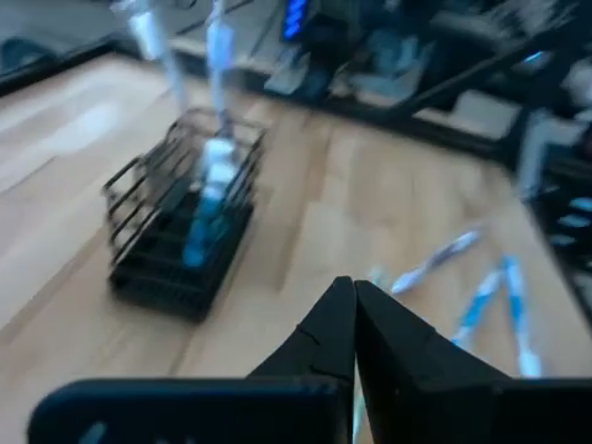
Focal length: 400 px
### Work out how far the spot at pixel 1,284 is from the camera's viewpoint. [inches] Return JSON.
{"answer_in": 13.2}

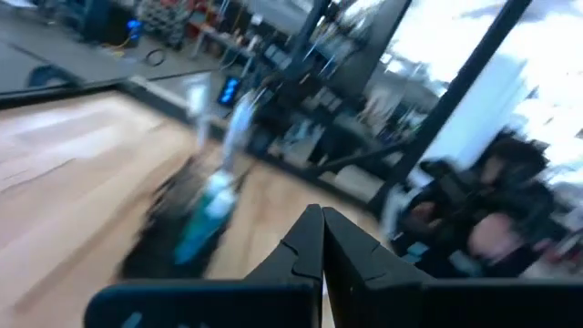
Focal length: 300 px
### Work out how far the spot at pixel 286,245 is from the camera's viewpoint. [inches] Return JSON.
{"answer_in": 2.9}

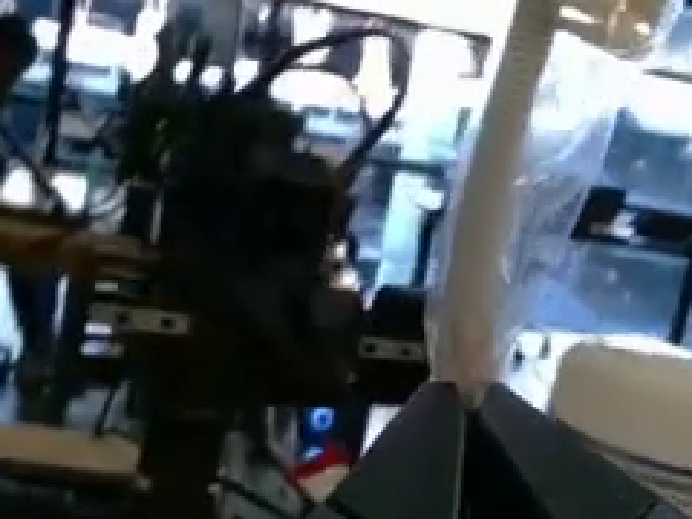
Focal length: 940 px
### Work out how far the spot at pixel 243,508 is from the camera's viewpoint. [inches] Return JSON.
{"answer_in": 24.7}

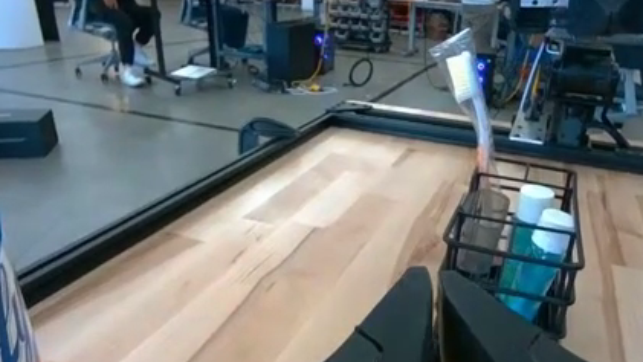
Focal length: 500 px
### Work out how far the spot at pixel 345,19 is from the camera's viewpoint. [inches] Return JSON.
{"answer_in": 171.0}

